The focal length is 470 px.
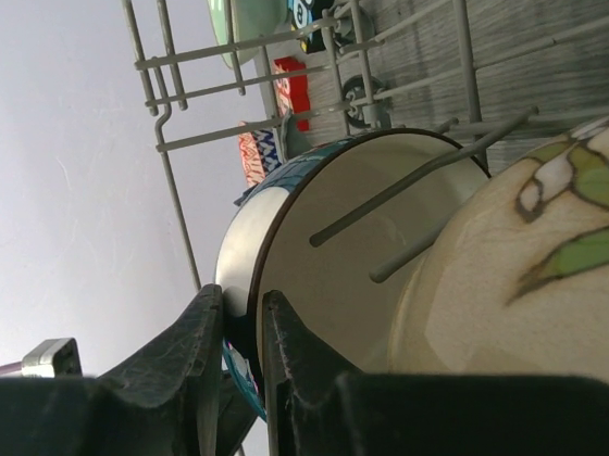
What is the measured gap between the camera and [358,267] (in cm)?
18.1

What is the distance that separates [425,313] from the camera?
0.285 ft

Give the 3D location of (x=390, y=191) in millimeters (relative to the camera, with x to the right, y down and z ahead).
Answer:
(29, -12, 166)

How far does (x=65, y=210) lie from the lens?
25.95 inches

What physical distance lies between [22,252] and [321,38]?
53.8 cm

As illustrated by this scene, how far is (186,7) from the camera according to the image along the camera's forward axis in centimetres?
67.9

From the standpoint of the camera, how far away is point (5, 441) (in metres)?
0.029

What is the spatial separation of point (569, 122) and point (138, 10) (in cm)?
63.0

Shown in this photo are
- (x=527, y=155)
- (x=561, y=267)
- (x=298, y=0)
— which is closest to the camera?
(x=561, y=267)

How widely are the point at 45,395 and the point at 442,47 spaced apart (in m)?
0.273

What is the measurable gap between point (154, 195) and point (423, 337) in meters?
0.665

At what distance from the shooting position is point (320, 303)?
17.2 cm

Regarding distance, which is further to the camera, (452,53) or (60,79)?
(60,79)

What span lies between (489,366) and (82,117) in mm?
696

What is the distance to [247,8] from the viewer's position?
1.412 ft

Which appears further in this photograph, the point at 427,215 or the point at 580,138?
the point at 427,215

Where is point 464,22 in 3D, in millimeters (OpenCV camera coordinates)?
(76, -99, 237)

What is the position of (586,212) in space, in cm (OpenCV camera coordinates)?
(4.1, -0.2, 7.3)

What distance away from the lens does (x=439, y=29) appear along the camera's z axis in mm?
262

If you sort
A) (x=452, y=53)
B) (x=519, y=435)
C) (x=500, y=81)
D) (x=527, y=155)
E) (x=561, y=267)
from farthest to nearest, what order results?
1. (x=452, y=53)
2. (x=500, y=81)
3. (x=527, y=155)
4. (x=561, y=267)
5. (x=519, y=435)

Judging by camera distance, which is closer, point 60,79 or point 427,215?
point 427,215

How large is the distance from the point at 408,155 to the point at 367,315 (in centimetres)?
6.2

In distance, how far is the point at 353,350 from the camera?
0.178 m
